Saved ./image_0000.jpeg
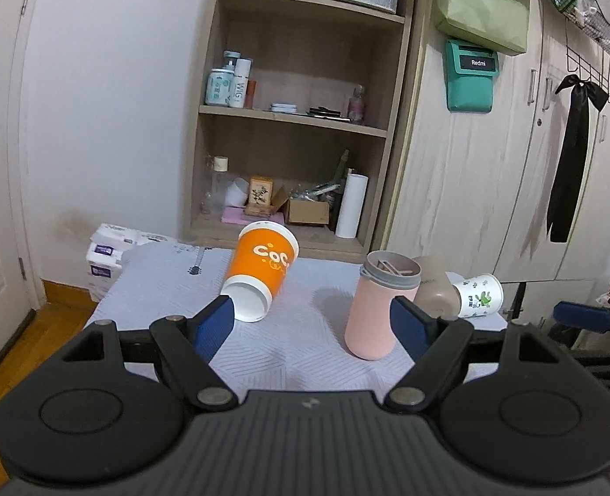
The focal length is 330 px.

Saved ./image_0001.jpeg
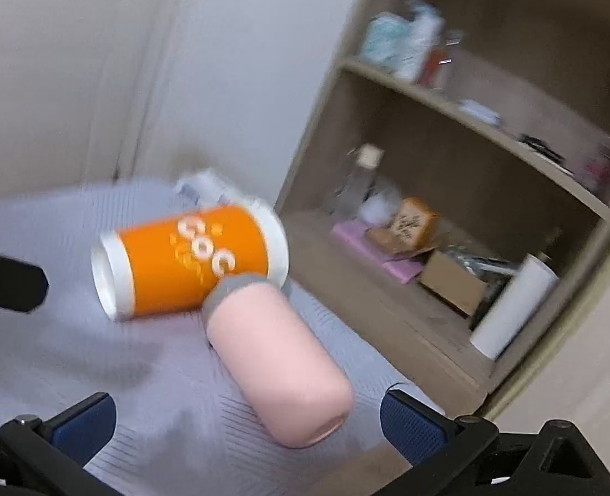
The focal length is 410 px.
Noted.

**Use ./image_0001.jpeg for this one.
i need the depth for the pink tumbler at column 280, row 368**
About 0.253 m.

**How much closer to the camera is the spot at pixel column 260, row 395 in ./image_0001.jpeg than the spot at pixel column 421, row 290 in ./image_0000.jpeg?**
0.140 m.

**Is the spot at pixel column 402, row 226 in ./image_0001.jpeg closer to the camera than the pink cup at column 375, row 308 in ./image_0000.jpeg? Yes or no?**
No.

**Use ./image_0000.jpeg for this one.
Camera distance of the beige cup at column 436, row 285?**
About 0.396 m.

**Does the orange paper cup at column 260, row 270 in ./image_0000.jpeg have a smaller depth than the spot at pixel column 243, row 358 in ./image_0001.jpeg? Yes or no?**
No.

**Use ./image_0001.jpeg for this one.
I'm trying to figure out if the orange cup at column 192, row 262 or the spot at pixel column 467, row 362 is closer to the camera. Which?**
The orange cup at column 192, row 262.

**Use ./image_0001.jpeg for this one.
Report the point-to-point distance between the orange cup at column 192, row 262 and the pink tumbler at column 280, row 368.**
About 0.099 m.

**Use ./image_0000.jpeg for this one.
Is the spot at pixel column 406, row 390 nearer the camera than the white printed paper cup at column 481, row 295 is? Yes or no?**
Yes.

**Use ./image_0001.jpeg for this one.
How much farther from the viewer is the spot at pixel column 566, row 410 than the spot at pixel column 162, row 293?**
About 0.178 m.

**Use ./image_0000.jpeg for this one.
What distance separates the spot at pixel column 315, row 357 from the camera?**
About 0.349 m.

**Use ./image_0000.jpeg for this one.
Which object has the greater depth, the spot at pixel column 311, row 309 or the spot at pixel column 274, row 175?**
The spot at pixel column 274, row 175.

